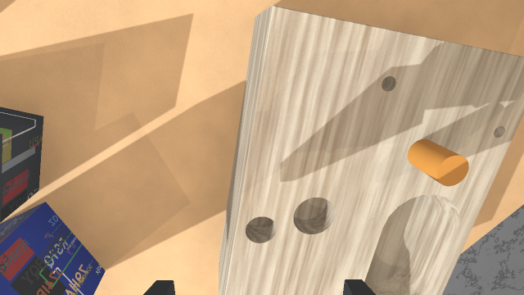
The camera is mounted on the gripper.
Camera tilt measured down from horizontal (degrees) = 69 degrees
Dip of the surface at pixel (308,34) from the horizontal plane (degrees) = 0 degrees
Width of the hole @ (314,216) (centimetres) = 2 cm
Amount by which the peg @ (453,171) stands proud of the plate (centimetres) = 2 cm
